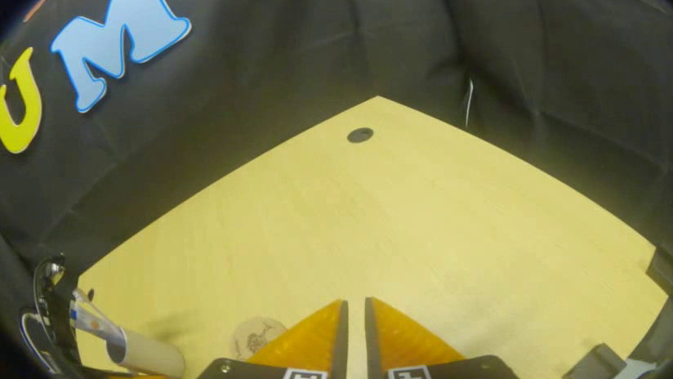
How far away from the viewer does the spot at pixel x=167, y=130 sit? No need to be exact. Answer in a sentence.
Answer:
The camera sees the spot at pixel x=167, y=130 at a depth of 51cm.
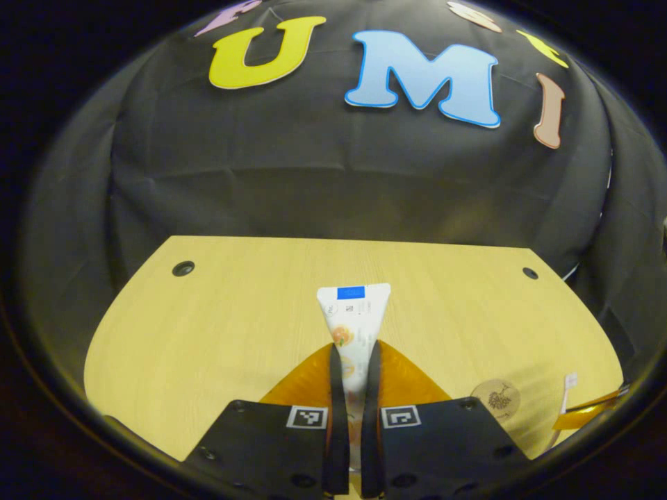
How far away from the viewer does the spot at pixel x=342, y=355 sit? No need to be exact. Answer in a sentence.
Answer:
The camera sees the spot at pixel x=342, y=355 at a depth of 12cm.
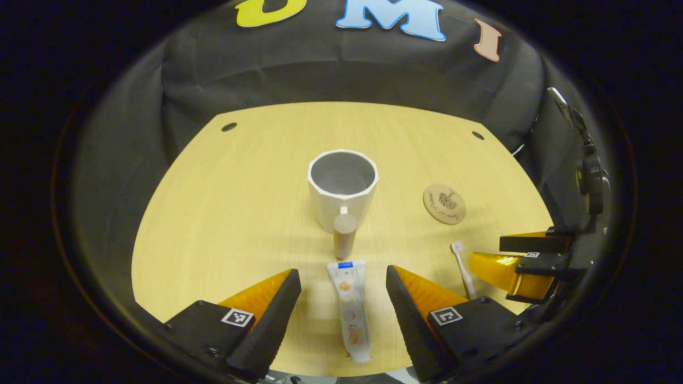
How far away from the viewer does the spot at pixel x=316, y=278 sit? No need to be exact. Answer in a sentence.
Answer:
The camera sees the spot at pixel x=316, y=278 at a depth of 21cm.
